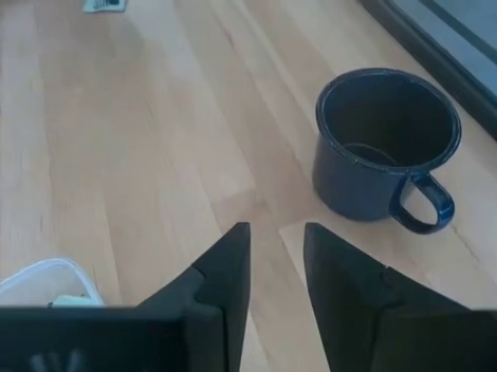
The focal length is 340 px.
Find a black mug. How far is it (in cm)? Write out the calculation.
Location: (388, 123)
Edge pixels: (380, 218), (392, 70)
Size in the image = √((392 - 380)² + (218 - 70)²) = 148 px
Real size ≈ 12.1 cm
Distance = focal length × real size / size in the image = 340 × 12.1 / 148 = 27.8 cm
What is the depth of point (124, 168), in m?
0.342
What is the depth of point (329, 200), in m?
0.304
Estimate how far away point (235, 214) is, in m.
0.313
